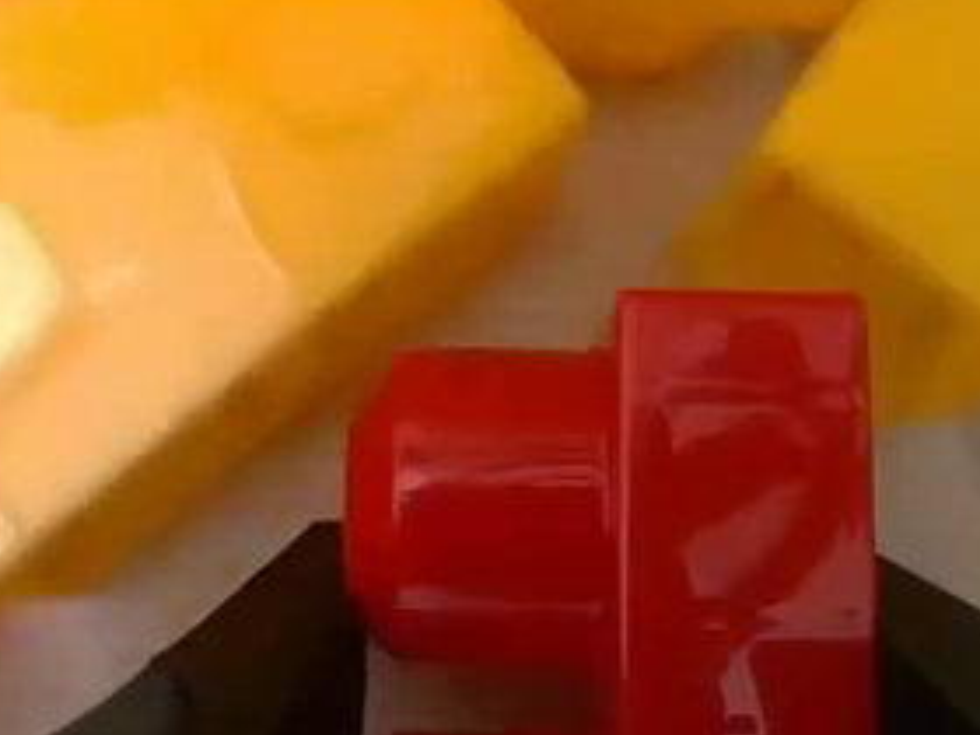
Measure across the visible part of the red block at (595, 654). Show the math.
Physical size ≈ 3.3 cm
Endpoints: (400, 654), (873, 654)
Apparent size = 873 - 400 = 473 px
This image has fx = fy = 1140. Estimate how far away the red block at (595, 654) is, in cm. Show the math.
Distance from the camera = focal length * physical size / apparent size = 1140 * 3.3 / 473 = 8.0 cm
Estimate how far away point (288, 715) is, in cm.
7.1
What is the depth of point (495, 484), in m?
0.08
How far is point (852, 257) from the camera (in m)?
0.09
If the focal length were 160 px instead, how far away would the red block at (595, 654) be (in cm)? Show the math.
Distance from the camera = focal length * physical size / apparent size = 160 * 3.3 / 473 = 1.1 cm
